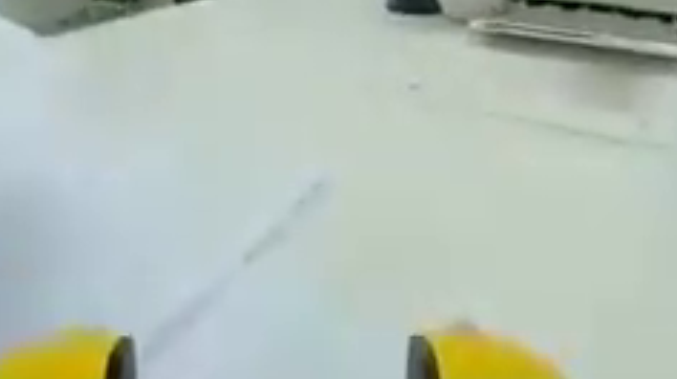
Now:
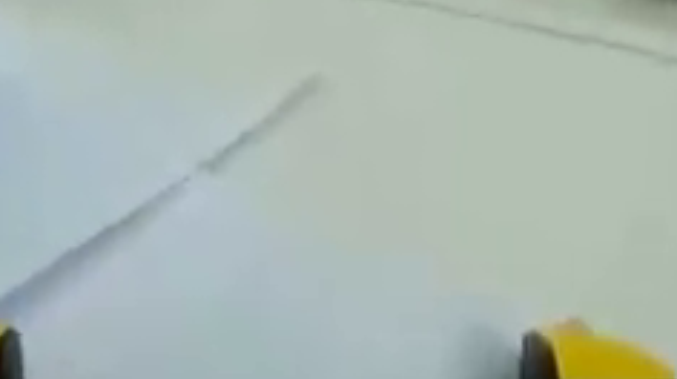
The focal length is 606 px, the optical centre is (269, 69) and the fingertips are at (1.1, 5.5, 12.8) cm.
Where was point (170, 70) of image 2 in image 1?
[201, 179]
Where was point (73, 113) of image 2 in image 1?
[132, 220]
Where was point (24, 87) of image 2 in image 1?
[83, 189]
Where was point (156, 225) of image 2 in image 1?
[206, 320]
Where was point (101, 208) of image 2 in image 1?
[167, 299]
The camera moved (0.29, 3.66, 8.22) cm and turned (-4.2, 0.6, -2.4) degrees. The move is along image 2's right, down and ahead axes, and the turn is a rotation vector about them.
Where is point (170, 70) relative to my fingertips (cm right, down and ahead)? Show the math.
Same point in image 1: (201, 179)
Lens distortion: small
With the camera's turn undone = (201, 179) rotated by (4.2, -0.6, 2.4) degrees = (192, 131)
Disparity in y = 131 - 70 = 61 px
Pixels from centre = 131 - 69 = 62 px
Depth = (focal length × move down - pixels from centre × move ahead) / disparity = (606 × 3.66 - 62 × 8.22) / 61 = (2217.96 - 509.64) / 61 = 1708.32 / 61 = 28.0 cm
Right of the camera = (x - centre x) × depth / focal length = (170 - 269) × 28.0 / 606 = -4.6 cm
Down from the camera = (y - centre y) × depth / focal length = (70 - 69) × 28.0 / 606 = 0.0 cm
From the fingertips = (right, down, depth) - fingertips = (-4.6, 0.0, 28.0) - (1.1, 5.5, 12.8) = (-5.7, -5.5, 15.2) cm
Between the fingers? no
